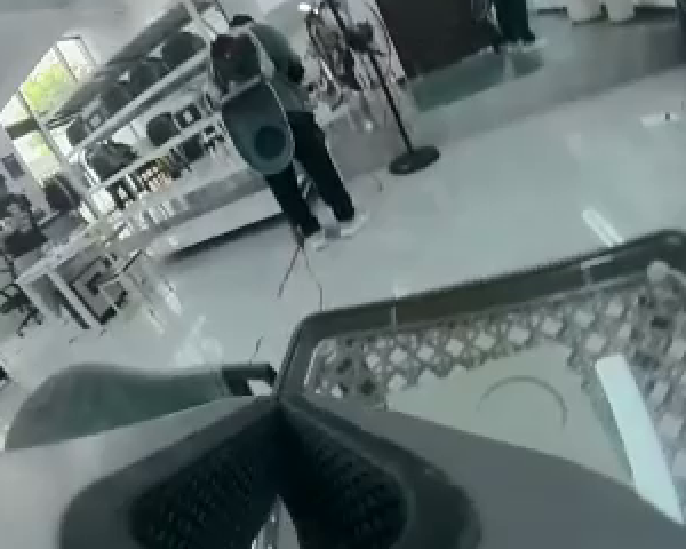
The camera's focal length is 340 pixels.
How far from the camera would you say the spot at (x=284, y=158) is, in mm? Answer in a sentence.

The spot at (x=284, y=158) lies at roughly 1597 millimeters from the camera.

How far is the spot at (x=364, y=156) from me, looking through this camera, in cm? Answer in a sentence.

The spot at (x=364, y=156) has a depth from the camera of 285.7 centimeters.

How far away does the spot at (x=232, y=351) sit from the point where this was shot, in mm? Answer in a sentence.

The camera is separated from the spot at (x=232, y=351) by 1705 millimeters.

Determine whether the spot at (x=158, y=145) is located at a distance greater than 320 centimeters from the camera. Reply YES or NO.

NO

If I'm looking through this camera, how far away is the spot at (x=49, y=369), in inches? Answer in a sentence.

Relative to the camera, the spot at (x=49, y=369) sits at a depth of 90.7 inches.

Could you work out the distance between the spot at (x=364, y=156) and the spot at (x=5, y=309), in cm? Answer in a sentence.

The Euclidean distance from the spot at (x=364, y=156) to the spot at (x=5, y=309) measures 485.5 centimeters.

